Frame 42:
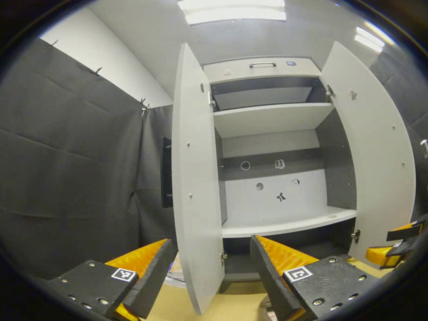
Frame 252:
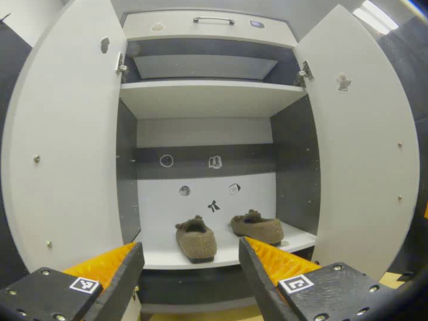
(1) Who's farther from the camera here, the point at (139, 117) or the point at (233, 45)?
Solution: the point at (139, 117)
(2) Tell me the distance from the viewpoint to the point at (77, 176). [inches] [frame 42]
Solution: approx. 24.5 inches
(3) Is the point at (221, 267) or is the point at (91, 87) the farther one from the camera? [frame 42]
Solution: the point at (91, 87)
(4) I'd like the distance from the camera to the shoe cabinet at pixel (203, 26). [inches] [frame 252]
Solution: approx. 15.6 inches
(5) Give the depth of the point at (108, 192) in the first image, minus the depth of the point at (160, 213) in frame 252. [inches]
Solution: 8.2 inches
